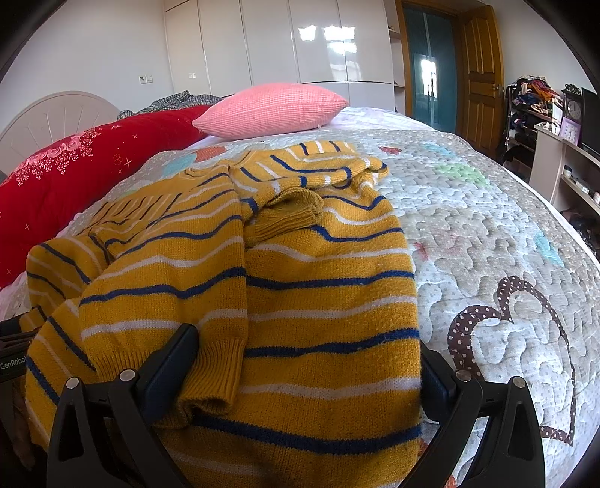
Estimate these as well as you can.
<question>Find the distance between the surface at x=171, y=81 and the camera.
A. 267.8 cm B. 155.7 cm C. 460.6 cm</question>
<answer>B</answer>
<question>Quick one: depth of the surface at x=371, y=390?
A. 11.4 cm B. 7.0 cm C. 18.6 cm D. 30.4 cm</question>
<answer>B</answer>
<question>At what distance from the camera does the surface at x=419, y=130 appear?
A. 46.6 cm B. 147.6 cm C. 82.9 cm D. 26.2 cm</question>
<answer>A</answer>
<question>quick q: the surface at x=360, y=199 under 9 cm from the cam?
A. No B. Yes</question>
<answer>A</answer>
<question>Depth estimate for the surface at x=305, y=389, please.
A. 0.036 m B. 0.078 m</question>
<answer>B</answer>
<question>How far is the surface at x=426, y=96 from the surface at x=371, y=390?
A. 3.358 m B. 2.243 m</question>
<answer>A</answer>
